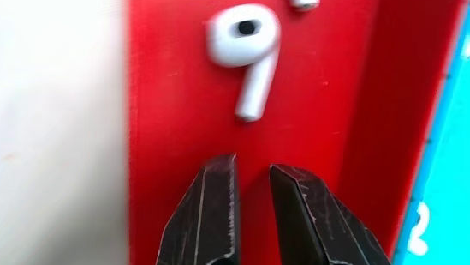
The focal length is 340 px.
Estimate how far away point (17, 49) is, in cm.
8.7
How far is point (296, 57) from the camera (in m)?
0.099
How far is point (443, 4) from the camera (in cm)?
7.9
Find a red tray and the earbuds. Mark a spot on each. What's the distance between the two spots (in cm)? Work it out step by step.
Red tray: at (174, 118), depth ≈ 9.8 cm
Earbuds: at (247, 45), depth ≈ 9.0 cm
Difference across the image ≈ 2.8 cm
Depth difference = 9.8 - 9.0 = 0.8 cm
Total distance = √(difference across the image² + depth difference²) = √(2.8² + 0.8²) = 2.9 cm
